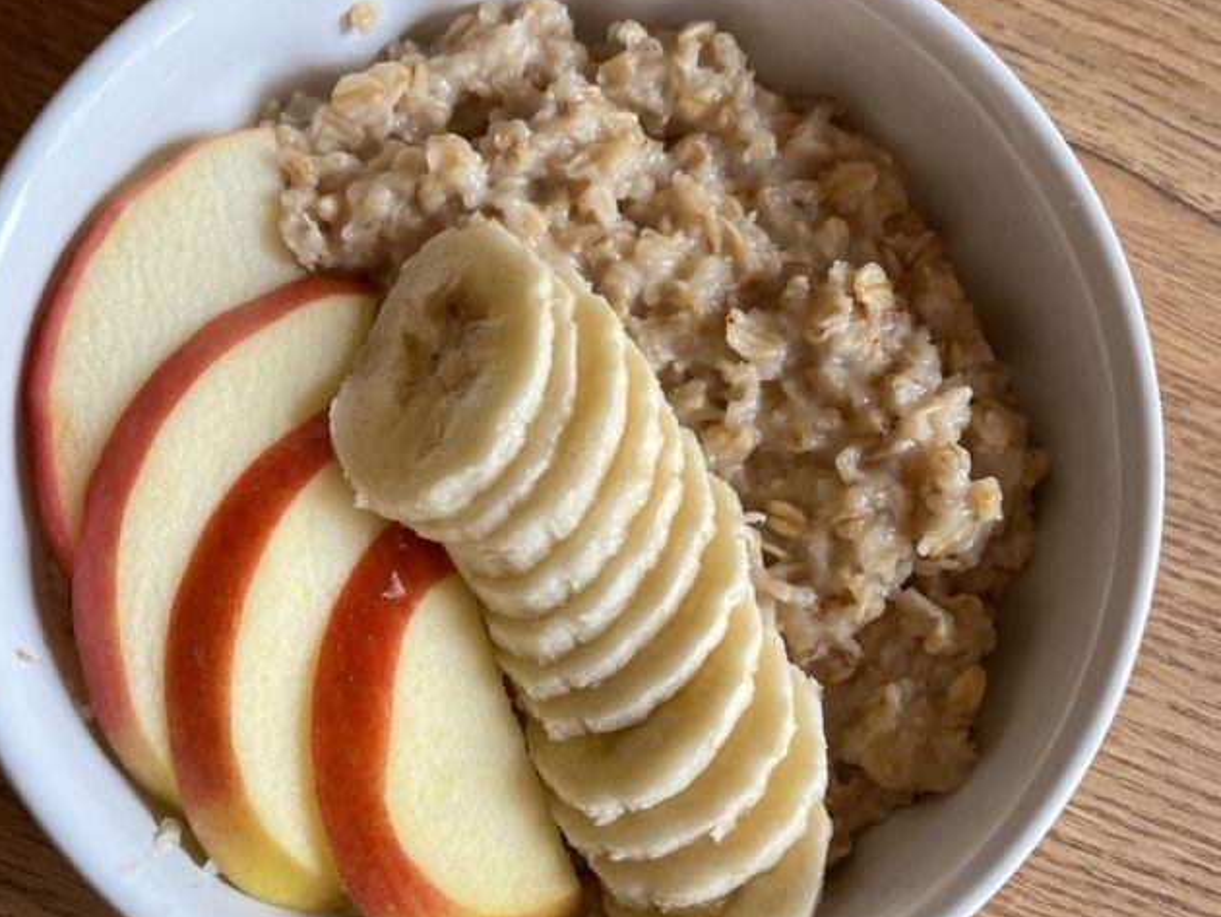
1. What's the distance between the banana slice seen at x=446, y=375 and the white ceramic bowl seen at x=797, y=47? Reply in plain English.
That's roughly 7.2 cm.
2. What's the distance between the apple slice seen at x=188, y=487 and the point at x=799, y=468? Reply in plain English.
That's roughly 8.4 cm.
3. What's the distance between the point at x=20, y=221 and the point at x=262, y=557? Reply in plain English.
That's roughly 5.4 cm.
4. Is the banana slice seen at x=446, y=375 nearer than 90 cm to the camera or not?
Yes.
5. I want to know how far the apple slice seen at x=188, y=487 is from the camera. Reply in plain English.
The apple slice seen at x=188, y=487 sits about 36.2 cm away.
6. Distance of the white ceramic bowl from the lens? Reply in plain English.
Around 38.2 cm.
